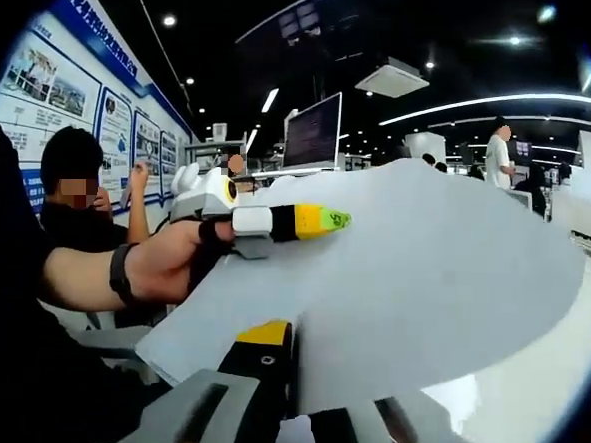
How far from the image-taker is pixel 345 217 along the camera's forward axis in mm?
180

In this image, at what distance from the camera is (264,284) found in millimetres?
163

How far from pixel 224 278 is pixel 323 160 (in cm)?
50.9

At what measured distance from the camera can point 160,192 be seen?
8.904ft

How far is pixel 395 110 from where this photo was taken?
3998 millimetres

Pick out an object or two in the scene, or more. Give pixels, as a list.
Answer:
- white table (535,403)

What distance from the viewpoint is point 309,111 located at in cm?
67.9

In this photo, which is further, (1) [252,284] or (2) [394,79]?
(2) [394,79]

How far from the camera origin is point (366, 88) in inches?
111.10

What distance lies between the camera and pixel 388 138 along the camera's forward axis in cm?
506.4

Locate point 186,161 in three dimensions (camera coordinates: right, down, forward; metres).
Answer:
(-2.537, -1.412, 4.313)

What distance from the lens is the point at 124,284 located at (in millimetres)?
150

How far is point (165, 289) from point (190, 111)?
201.70 inches

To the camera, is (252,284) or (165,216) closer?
(252,284)

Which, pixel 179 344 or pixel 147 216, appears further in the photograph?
pixel 147 216

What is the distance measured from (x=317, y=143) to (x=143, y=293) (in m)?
0.611

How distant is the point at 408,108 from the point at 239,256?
16.604ft

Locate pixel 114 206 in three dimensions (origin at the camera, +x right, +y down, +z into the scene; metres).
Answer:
(-1.670, -0.151, 1.410)
